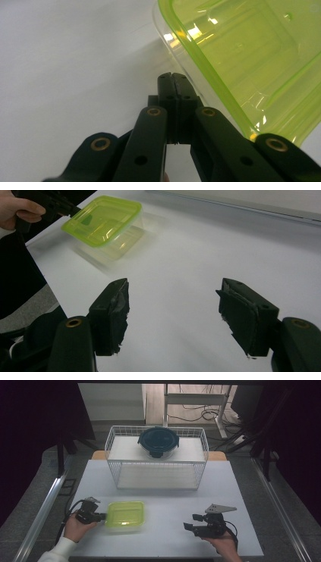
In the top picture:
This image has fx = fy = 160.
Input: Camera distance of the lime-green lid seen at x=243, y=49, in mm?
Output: I'd say 165 millimeters.
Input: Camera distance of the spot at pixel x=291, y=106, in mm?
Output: I'd say 157 millimeters.
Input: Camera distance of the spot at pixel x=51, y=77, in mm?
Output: I'd say 107 millimeters.
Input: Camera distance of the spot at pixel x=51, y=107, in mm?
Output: I'd say 104 millimeters.
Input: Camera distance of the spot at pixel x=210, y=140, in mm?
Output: I'd say 62 millimeters.
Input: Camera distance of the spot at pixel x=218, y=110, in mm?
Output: I'd say 79 millimeters.
